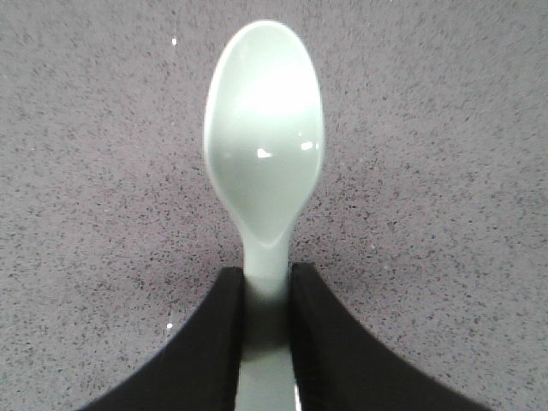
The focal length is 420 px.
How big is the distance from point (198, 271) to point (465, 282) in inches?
7.85

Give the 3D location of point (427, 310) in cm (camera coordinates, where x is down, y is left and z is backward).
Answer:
(9.0, -11.9, -31.3)

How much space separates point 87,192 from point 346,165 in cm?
20.6

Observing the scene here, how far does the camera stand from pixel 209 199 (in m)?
0.334

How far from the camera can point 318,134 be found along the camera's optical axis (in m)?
0.113

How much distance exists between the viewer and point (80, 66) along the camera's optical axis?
0.364 m

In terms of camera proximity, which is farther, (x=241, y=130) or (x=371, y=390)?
(x=241, y=130)

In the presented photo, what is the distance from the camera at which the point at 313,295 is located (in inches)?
3.85

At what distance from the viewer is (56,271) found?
317 mm

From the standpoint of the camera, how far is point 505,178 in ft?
1.123

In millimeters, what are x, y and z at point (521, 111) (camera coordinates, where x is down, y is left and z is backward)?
(-63, -214, -359)

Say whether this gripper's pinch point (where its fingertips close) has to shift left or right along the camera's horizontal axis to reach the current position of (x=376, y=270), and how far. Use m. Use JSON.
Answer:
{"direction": "right", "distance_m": 0.084}

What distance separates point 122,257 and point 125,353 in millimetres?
68

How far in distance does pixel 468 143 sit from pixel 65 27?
14.04 inches

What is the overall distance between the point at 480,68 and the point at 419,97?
6.2 cm

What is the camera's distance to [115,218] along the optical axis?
0.328 metres

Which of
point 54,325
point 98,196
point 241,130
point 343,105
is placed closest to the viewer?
point 241,130

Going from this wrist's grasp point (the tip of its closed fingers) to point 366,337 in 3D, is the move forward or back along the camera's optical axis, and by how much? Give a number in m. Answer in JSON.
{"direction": "back", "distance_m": 0.039}

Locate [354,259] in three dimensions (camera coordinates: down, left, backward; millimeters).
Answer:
(55, -68, -323)

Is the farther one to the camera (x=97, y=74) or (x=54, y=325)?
(x=97, y=74)

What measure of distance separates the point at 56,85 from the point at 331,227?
0.842 feet

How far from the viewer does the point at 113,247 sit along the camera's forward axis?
32.2cm

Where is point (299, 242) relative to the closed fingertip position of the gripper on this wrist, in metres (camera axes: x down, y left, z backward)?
(0.013, -0.026, -0.206)

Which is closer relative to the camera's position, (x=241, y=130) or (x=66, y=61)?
(x=241, y=130)

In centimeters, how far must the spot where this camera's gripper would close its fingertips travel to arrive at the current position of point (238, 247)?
20.5

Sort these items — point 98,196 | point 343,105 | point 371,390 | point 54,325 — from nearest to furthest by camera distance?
point 371,390, point 54,325, point 98,196, point 343,105

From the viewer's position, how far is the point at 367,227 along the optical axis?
1.083ft
